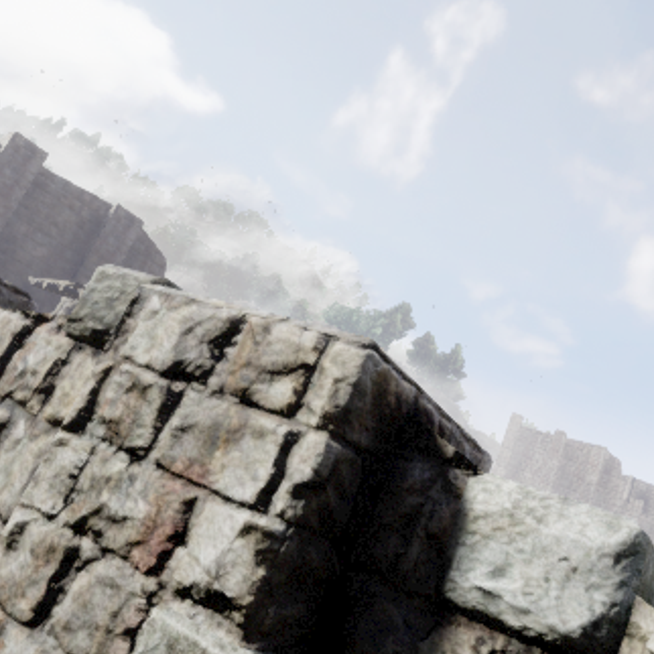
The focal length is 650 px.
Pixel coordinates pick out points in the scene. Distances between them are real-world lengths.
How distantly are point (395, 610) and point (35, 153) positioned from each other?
2865cm

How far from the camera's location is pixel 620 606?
5.93ft

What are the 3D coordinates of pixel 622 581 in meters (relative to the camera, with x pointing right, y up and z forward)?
(0.91, -0.79, 1.83)

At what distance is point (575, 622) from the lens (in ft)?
6.05

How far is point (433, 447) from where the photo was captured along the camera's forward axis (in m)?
2.40

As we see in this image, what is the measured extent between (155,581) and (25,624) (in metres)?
0.57

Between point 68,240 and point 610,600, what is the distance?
29.5m

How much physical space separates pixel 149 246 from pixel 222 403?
97.0ft

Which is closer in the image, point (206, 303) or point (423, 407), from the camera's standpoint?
point (423, 407)

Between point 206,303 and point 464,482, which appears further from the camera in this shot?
point 206,303

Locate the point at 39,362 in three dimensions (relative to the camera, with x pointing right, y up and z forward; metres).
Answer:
(-1.51, -0.21, 3.90)

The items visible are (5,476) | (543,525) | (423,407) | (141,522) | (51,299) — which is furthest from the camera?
(51,299)

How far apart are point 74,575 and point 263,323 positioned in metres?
1.11

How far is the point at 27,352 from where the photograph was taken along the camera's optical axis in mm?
4007

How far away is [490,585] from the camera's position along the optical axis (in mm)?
2030

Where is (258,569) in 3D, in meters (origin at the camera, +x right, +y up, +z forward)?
(-0.20, -0.77, 2.10)

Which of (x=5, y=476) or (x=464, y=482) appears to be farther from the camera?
(x=5, y=476)

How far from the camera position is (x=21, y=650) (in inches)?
96.8

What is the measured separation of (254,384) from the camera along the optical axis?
2462 millimetres

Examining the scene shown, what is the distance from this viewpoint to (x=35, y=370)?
153 inches

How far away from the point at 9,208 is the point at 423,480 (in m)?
27.9

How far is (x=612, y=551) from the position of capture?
187cm

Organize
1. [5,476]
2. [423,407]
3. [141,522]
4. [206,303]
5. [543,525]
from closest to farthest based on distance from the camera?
1. [543,525]
2. [141,522]
3. [423,407]
4. [206,303]
5. [5,476]
